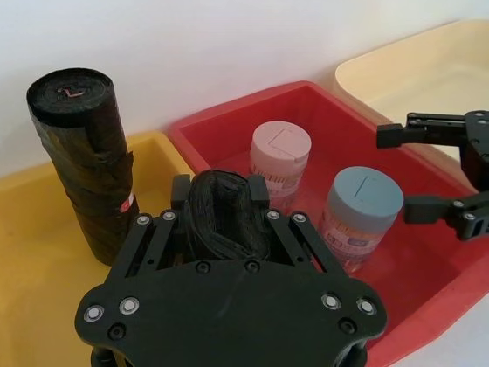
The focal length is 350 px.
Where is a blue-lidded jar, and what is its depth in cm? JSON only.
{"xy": [363, 211], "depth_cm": 24.4}
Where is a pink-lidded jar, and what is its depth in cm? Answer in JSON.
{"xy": [279, 153], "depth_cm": 28.9}
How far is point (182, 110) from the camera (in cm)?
32.7
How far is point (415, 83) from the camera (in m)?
0.535
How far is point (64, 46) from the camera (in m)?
0.228
